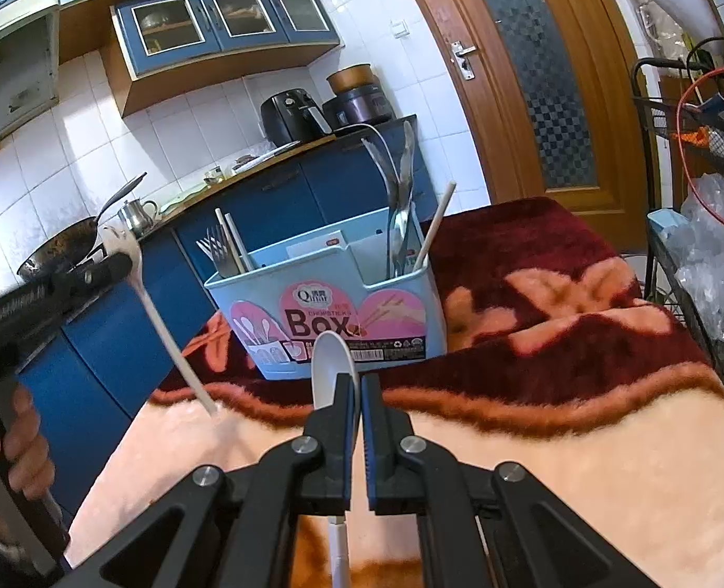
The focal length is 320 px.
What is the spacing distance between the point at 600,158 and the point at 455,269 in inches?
47.37

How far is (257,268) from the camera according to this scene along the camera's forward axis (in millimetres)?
310

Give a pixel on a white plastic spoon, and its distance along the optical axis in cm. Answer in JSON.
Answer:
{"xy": [330, 362], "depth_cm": 14.9}

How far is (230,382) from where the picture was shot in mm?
321

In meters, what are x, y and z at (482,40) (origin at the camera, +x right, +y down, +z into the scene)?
(0.497, -1.030, 0.929)

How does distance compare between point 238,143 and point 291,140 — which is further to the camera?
point 238,143

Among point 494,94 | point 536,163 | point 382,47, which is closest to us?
point 494,94

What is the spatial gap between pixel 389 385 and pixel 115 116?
56.43 inches

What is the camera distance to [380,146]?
1247 millimetres

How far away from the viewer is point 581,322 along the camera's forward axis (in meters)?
0.21

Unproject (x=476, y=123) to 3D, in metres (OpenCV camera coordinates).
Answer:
(0.495, -0.736, 1.180)

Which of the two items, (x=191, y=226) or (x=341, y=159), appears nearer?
(x=191, y=226)

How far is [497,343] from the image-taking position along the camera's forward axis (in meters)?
0.23

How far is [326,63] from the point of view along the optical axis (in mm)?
1460

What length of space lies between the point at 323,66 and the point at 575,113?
1340 millimetres

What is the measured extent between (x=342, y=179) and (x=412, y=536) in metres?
1.14

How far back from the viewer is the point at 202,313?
0.77 m

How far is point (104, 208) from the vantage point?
692mm

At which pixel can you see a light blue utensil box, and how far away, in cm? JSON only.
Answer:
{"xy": [333, 300], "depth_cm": 23.6}
